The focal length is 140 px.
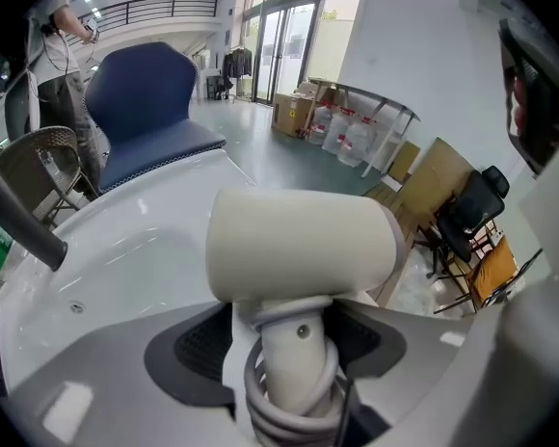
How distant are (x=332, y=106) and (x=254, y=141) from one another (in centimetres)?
96.8

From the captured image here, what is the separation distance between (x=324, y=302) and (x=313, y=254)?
0.084 feet

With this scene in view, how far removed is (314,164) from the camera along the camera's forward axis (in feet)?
4.442

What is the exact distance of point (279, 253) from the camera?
0.206ft

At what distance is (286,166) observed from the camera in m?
1.271

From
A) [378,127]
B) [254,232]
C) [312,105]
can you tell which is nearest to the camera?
[254,232]

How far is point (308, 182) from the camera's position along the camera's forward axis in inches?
45.59

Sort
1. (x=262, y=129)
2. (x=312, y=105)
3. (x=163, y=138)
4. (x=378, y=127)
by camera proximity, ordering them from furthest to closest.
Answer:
1. (x=262, y=129)
2. (x=312, y=105)
3. (x=378, y=127)
4. (x=163, y=138)

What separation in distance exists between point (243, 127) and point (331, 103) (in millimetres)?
1178

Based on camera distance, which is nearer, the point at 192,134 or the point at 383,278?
the point at 383,278

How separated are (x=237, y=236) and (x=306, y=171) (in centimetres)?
129.9

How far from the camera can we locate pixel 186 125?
48.0 cm

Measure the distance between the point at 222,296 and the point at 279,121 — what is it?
7.052 ft

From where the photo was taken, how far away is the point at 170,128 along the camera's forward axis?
18.20 inches

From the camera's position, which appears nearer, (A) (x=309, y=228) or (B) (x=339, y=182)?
(A) (x=309, y=228)

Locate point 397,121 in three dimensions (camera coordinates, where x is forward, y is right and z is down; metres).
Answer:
(1.011, 1.125, -1.002)

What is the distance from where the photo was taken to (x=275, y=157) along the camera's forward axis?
1.344m

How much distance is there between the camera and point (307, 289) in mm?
66

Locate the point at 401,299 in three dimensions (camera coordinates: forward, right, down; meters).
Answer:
(0.758, 0.852, 0.522)

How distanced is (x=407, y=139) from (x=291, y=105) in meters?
1.405

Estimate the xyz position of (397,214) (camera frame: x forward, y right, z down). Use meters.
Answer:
(1.222, 1.183, -0.105)

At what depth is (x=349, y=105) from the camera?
134.1 centimetres

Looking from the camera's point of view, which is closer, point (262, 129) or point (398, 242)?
point (398, 242)
